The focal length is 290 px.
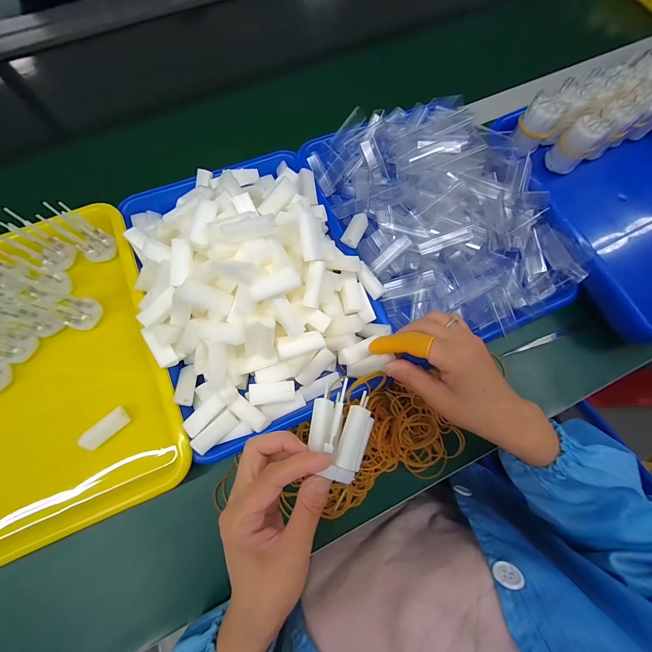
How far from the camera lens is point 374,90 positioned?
1.458 meters

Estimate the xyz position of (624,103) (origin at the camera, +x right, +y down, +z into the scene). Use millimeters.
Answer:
(354, -264, 344)

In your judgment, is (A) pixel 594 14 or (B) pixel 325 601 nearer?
(B) pixel 325 601

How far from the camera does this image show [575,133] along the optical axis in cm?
34.7

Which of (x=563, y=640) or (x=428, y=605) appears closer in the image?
(x=563, y=640)

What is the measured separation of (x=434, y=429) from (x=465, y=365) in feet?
0.373

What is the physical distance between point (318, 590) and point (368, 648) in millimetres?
66

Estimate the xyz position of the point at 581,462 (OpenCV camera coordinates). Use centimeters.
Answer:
(20.6, 11.0, 23.3)

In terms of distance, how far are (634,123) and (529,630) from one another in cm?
53.6

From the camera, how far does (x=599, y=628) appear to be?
0.594 feet

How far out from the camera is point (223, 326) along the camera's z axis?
0.278m

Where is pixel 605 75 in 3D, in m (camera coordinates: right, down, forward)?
(0.339, -0.304, 0.352)

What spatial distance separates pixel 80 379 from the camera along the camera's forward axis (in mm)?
396

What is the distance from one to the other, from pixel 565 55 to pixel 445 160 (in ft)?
2.509

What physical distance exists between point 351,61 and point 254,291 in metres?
1.801

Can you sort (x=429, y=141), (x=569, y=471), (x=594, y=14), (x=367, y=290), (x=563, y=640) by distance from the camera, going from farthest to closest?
1. (x=594, y=14)
2. (x=429, y=141)
3. (x=367, y=290)
4. (x=569, y=471)
5. (x=563, y=640)

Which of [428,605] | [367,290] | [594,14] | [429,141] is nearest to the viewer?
[428,605]

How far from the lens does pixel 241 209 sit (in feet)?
0.966

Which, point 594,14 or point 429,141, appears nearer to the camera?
point 429,141

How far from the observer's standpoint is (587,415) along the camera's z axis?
1.861 feet

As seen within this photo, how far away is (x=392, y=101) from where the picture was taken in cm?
140.7

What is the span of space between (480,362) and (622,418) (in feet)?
4.596

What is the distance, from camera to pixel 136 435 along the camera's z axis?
458mm
